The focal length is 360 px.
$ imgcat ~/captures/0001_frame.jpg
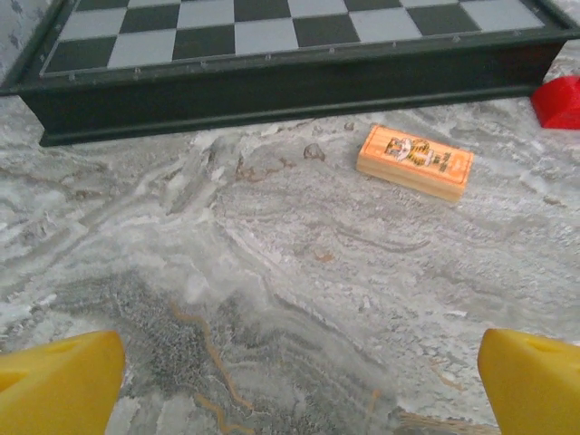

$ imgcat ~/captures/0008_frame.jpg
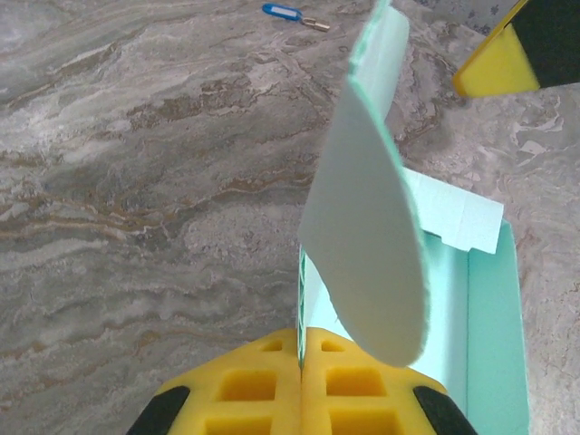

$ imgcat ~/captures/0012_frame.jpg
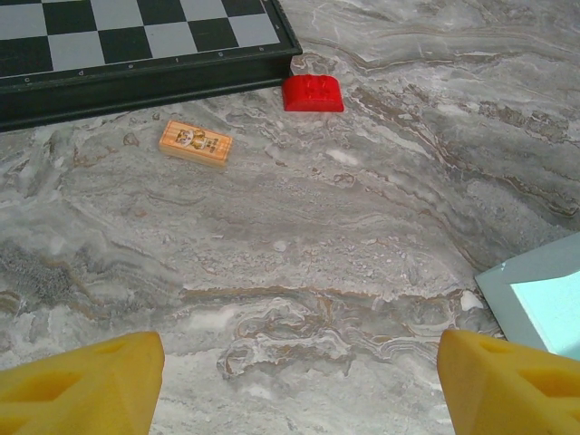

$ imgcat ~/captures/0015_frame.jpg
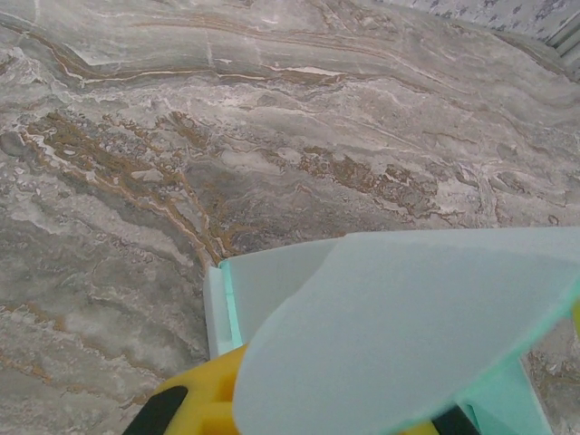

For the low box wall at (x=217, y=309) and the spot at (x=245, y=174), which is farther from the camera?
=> spot at (x=245, y=174)
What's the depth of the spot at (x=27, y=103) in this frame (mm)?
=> 193
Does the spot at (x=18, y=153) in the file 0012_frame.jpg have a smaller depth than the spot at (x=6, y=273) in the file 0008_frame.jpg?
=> no
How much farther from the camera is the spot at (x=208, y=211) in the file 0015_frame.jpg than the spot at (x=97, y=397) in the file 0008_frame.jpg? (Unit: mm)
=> 39
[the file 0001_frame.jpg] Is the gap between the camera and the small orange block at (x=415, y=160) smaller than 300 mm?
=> yes
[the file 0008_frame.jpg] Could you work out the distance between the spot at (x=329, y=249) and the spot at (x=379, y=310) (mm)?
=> 15
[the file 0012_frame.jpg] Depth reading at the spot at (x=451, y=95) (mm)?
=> 419
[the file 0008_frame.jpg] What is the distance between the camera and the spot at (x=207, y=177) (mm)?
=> 258
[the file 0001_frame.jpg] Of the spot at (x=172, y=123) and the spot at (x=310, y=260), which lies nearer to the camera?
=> spot at (x=310, y=260)
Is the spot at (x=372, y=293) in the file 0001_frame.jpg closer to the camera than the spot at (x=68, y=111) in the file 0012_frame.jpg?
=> yes
